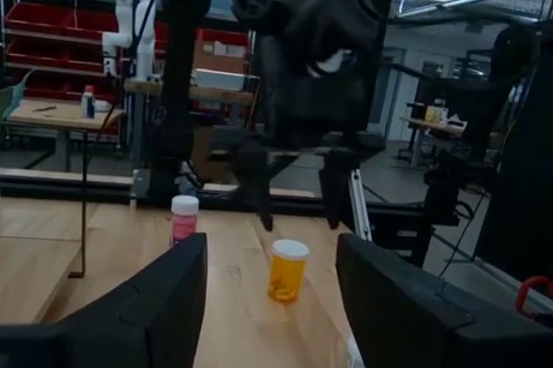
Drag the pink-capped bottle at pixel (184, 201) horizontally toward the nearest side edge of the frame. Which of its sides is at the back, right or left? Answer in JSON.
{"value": "right"}
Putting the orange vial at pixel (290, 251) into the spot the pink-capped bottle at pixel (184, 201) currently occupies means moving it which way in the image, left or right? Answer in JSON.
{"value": "left"}
